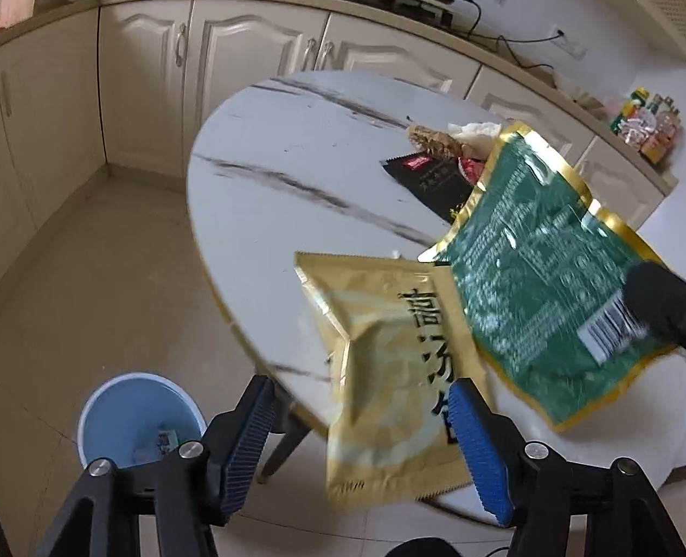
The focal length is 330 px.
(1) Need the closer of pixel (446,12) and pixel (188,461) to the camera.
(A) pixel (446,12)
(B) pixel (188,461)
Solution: (B)
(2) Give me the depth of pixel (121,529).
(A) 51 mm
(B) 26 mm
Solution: (A)
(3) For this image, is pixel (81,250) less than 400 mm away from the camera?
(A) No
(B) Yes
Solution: (A)
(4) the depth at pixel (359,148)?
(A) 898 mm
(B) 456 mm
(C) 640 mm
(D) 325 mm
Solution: (D)
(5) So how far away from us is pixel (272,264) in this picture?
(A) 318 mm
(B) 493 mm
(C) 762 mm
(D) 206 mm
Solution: (D)
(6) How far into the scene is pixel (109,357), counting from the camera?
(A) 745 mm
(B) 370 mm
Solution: (A)
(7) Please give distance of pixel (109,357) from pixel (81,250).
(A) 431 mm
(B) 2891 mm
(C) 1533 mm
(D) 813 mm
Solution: (A)
